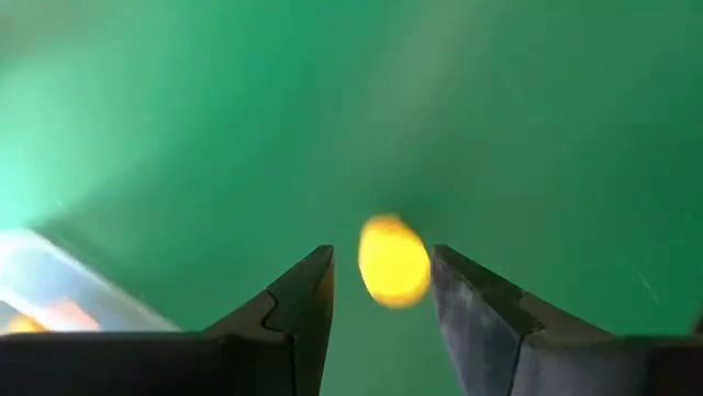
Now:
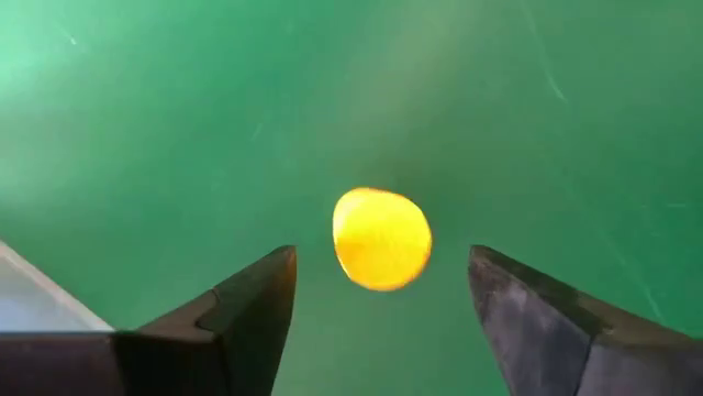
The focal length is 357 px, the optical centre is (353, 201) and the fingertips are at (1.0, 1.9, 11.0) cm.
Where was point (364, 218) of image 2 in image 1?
[379, 243]
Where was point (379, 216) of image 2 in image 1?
[390, 242]
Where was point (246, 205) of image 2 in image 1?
[293, 239]
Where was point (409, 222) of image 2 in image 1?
[411, 248]
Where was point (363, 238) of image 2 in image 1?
[379, 262]
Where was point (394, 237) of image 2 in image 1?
[402, 261]
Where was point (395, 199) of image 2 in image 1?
[401, 227]
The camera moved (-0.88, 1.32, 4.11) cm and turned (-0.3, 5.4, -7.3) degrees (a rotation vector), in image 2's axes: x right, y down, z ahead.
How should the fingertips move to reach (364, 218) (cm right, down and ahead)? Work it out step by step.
In image 1: (379, 243)
Lens distortion: small
Corrected for the turn = (379, 243) rotated by (0.3, -5.4, 7.3) degrees = (340, 242)
Parallax in x = 340 − 364 = -24 px
Pixels from centre = 340 − 353 = -13 px
Depth = (focal length × move right − pixels from centre × move ahead) / parallax = (357 × (-0.88) − (-13) × 4.11) / (-24) = (-314.16 − (-53.43)) / (-24) = -260.73 / (-24) = 10.9 cm
Right of the camera = (x − centre x) × depth / focal length = (364 − 353) × 10.9 / 357 = 0.3 cm
Down from the camera = (y − centre y) × depth / focal length = (218 − 201) × 10.9 / 357 = 0.5 cm
From the fingertips = (right, down, depth) − fingertips = (0.3, 0.5, 10.9) − (1.0, 1.9, 11.0) = (-0.7, -1.4, -0.1) cm
Between the fingers? maybe
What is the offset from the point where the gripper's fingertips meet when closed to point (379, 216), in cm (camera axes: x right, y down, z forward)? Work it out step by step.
In image 1: (390, 242)
Lens distortion: small
Corrected for the turn = (390, 242) rotated by (0.3, -5.4, 7.3) degrees = (351, 242)
Parallax in x = 351 − 379 = -28 px
Pixels from centre = 351 − 353 = -2 px
Depth = (focal length × move right − pixels from centre × move ahead) / parallax = (357 × (-0.88) − (-2) × 4.11) / (-28) = (-314.16 − (-8.22)) / (-28) = -305.94 / (-28) = 10.9 cm
Right of the camera = (x − centre x) × depth / focal length = (379 − 353) × 10.9 / 357 = 0.8 cm
Down from the camera = (y − centre y) × depth / focal length = (216 − 201) × 10.9 / 357 = 0.5 cm
From the fingertips = (right, down, depth) − fingertips = (0.8, 0.5, 10.9) − (1.0, 1.9, 11.0) = (-0.2, -1.4, -0.1) cm
Between the fingers? maybe
